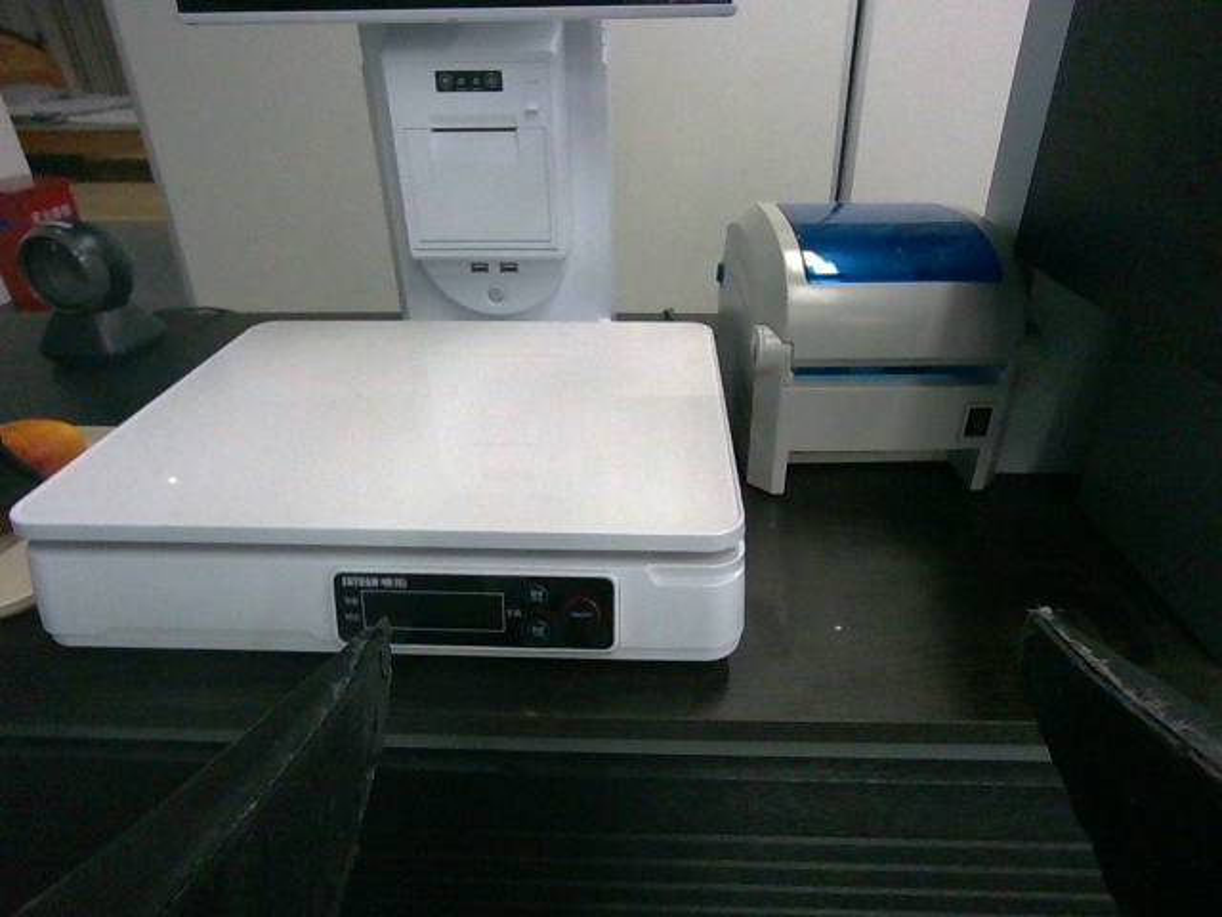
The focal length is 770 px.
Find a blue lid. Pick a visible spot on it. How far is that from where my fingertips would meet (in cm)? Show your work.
Where the fingertips would meet: at (692, 650), depth: about 10.1 cm
Blue lid: at (957, 247), depth: about 48.7 cm
Forward = object depth - fingertip depth = 48.7 - 10.1 = 38.6 cm
Right of the fingertips: about 20.3 cm
Down from the fingertips: about -16.8 cm
Total distance = sqrt(forward^2 + right^2 + down^2) = sqrt(38.6^2 + 20.3^2 + (-16.8)^2) = 46.7 cm
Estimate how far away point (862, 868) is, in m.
0.411
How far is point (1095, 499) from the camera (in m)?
0.509
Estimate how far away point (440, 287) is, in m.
0.647
